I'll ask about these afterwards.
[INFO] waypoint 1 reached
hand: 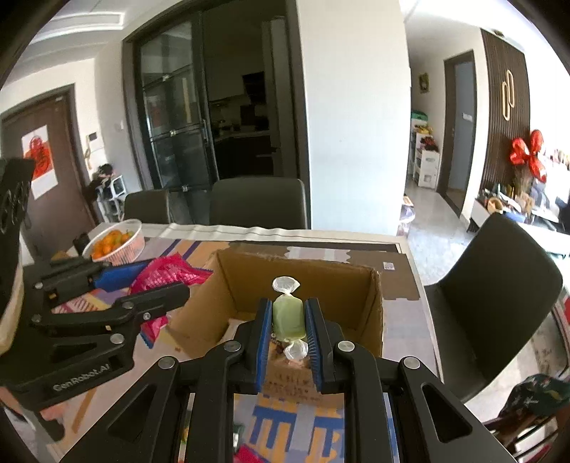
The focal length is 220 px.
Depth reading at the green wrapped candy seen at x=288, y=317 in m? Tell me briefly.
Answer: Estimated at 0.11 m.
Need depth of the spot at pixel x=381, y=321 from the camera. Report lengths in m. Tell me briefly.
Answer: About 0.19 m from the camera.
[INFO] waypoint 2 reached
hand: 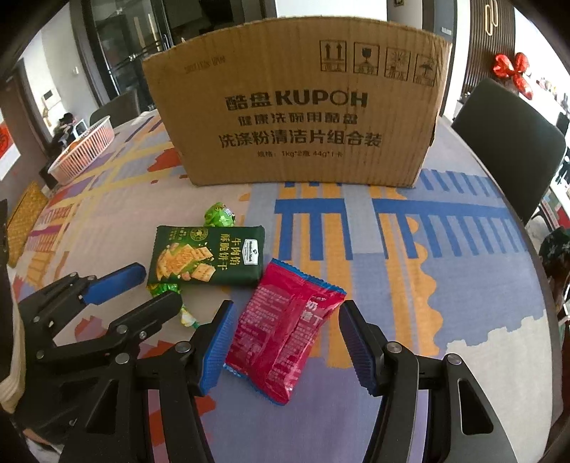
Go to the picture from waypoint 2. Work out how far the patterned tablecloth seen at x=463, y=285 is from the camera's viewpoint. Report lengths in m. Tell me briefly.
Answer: I'd estimate 0.13 m.
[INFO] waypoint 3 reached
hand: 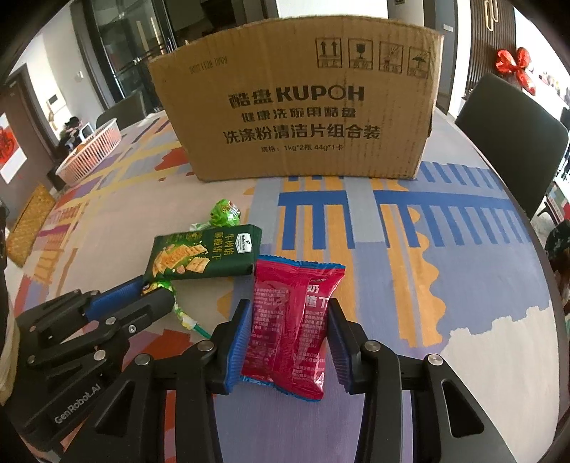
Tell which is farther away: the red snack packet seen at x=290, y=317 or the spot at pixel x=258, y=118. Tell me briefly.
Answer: The spot at pixel x=258, y=118, I'd say.
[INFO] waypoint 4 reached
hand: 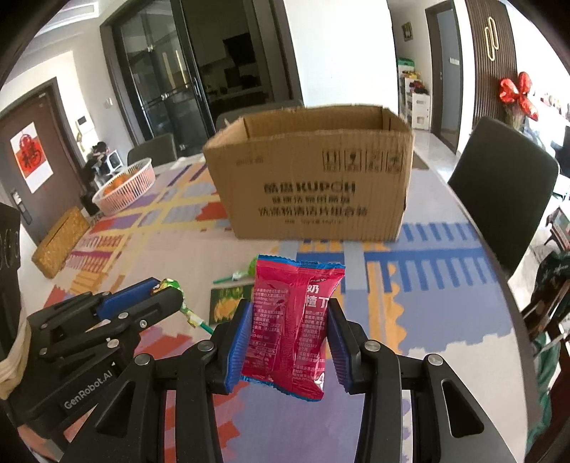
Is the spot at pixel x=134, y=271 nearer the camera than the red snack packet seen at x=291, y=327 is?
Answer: no
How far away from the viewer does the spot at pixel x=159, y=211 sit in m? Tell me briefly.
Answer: Looks like 0.45 m.
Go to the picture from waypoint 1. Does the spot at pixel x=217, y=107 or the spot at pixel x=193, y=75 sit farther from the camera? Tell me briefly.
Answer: The spot at pixel x=217, y=107 lies farther out.
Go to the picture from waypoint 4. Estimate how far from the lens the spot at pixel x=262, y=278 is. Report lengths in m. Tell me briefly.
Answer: The camera is 0.12 m from the spot at pixel x=262, y=278.
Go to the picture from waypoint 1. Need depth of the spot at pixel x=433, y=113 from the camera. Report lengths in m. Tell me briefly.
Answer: Estimated at 2.44 m.
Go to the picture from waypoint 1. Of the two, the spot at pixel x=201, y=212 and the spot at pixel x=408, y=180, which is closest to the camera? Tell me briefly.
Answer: The spot at pixel x=201, y=212 sits closer.
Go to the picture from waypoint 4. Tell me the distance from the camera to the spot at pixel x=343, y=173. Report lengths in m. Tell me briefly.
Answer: Depth: 0.21 m.
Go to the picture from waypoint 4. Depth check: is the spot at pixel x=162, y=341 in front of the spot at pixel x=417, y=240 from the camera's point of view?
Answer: yes
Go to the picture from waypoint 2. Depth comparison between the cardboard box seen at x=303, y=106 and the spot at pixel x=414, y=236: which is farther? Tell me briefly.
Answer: The spot at pixel x=414, y=236, it's more distant.
